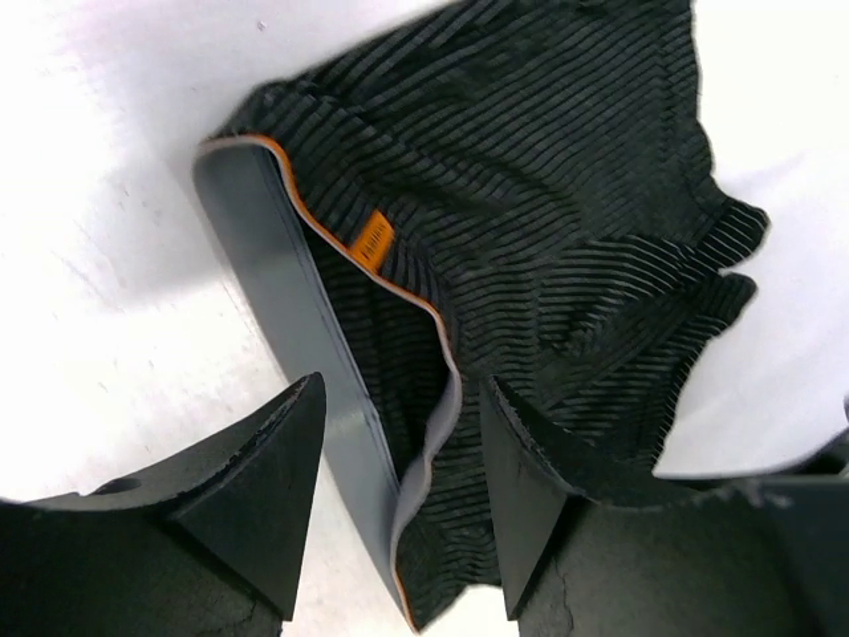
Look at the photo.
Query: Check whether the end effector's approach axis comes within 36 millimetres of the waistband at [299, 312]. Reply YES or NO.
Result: NO.
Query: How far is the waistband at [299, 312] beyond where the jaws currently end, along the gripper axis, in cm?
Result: 5.9 centimetres.
